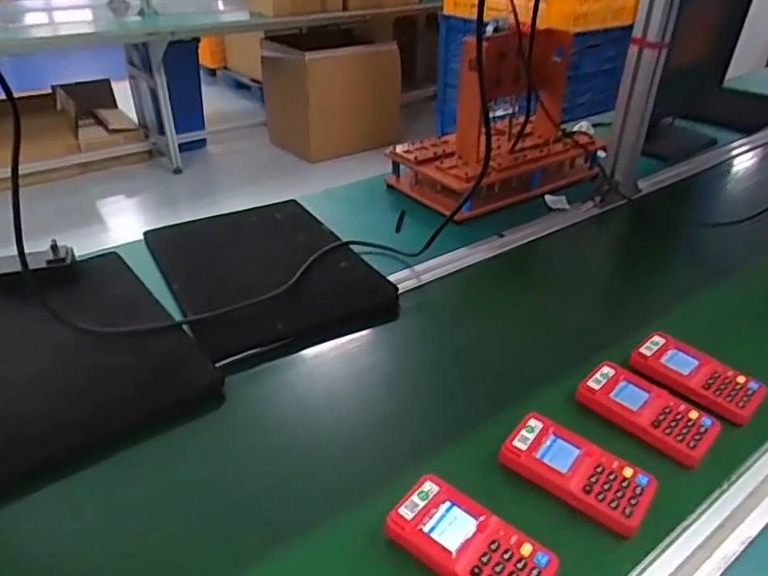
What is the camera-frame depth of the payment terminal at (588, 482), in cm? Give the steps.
Opposite edges: (509, 435), (647, 511)
Physical span across the view ≈ 13.8 cm
Span in pixels = √((647 − 509)² + (511 − 435)²) = 158 px
Focal length ≈ 600 px
Distance = focal length × physical span / span in pixels = 600 × 13.8 / 158 = 52.4 cm
